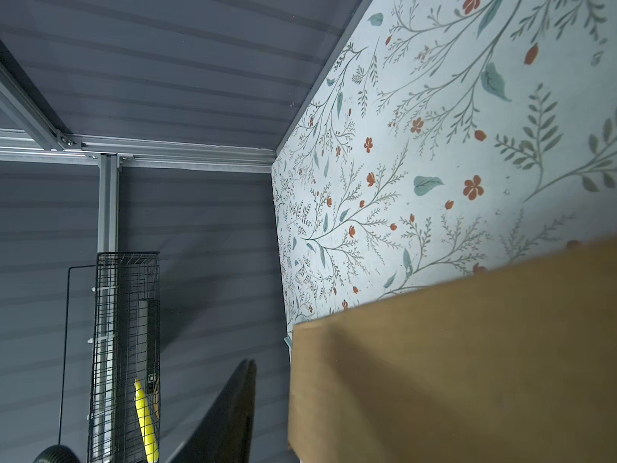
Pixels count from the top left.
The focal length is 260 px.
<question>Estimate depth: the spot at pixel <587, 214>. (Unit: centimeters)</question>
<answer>About 14.4cm</answer>
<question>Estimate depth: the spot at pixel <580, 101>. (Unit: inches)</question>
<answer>About 5.7in</answer>
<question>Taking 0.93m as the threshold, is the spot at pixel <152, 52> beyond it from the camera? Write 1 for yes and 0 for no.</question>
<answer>0</answer>
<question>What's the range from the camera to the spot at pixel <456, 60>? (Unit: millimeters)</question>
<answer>About 208mm</answer>
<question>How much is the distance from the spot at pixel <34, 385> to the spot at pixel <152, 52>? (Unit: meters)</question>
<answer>About 0.583m</answer>
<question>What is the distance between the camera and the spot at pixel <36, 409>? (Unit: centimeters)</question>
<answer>About 46.6cm</answer>
